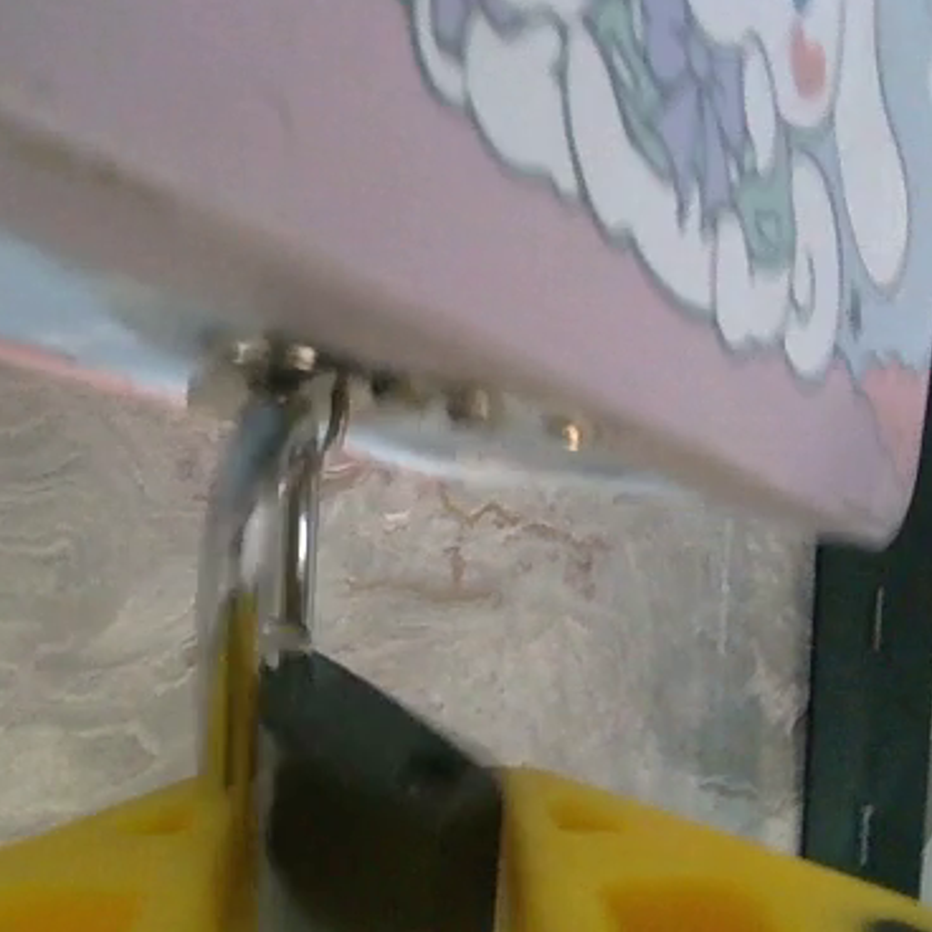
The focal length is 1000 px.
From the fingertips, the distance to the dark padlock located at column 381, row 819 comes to 1.5 cm.
